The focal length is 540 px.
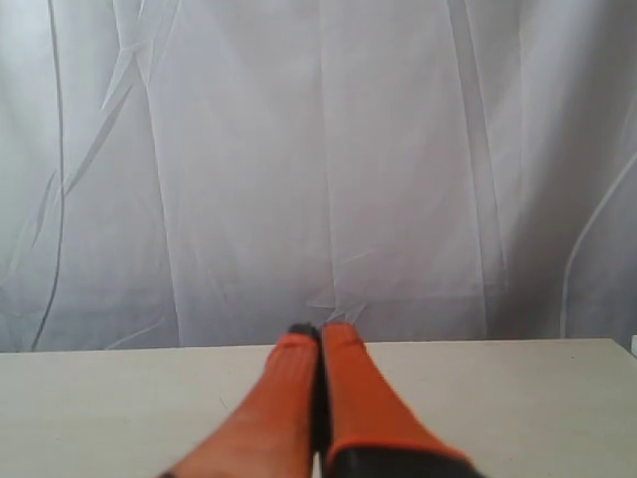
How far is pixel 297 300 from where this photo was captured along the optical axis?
2.756 feet

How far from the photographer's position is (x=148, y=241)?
0.836m

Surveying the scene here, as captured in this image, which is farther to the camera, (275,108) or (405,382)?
(275,108)

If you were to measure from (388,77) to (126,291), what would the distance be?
1.695ft

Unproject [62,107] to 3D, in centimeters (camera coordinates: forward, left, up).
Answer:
(78.6, 37.1, 19.1)

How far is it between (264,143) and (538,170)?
0.391 metres

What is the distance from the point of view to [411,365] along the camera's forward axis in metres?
0.668

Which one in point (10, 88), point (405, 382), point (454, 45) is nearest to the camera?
point (405, 382)

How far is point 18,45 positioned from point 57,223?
0.261m

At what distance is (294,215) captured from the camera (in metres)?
0.803

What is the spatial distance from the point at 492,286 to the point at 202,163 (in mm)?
468

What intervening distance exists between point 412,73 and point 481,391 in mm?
420

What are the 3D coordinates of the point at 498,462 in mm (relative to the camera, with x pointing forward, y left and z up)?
(488, -159, -196)

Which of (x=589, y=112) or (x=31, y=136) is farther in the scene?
(x=31, y=136)

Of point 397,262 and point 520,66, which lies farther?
point 397,262

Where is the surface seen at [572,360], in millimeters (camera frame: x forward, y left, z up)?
(664, -308, -147)

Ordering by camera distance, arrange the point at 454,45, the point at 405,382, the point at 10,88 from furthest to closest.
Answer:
1. the point at 10,88
2. the point at 454,45
3. the point at 405,382

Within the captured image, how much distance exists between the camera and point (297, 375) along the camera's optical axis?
9.3cm

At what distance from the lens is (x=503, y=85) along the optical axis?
2.398 feet

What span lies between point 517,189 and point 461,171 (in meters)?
0.083

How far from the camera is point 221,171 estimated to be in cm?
79.4

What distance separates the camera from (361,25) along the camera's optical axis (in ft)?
2.373

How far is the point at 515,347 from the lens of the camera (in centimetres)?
70.2
